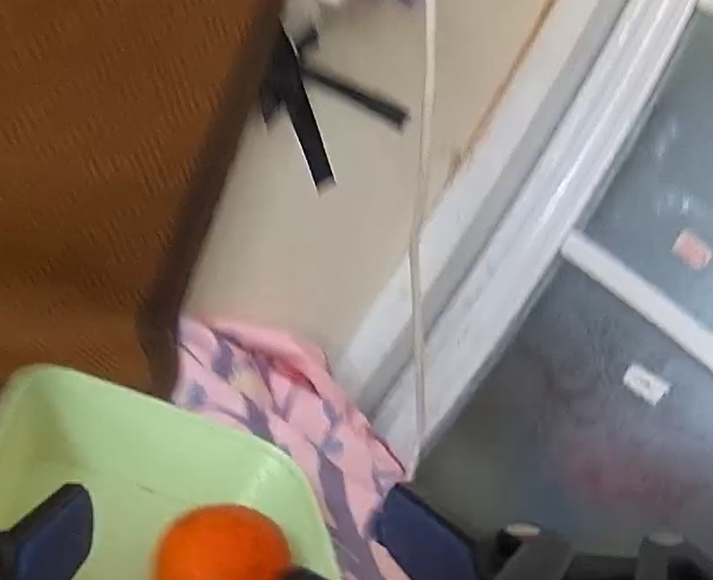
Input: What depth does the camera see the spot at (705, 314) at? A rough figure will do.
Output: 50cm from the camera.
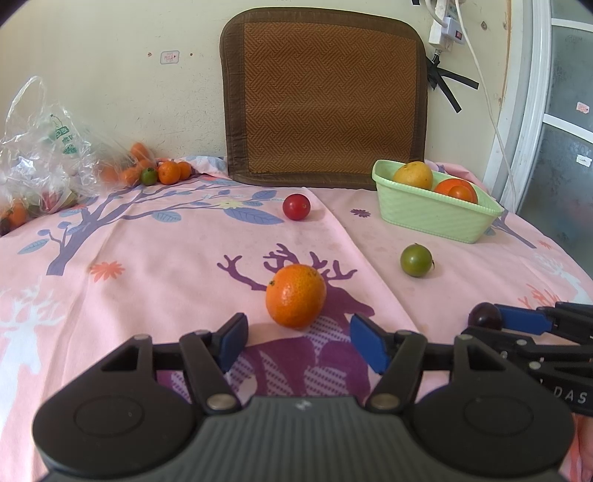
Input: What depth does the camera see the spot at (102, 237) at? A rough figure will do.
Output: 22cm from the camera.
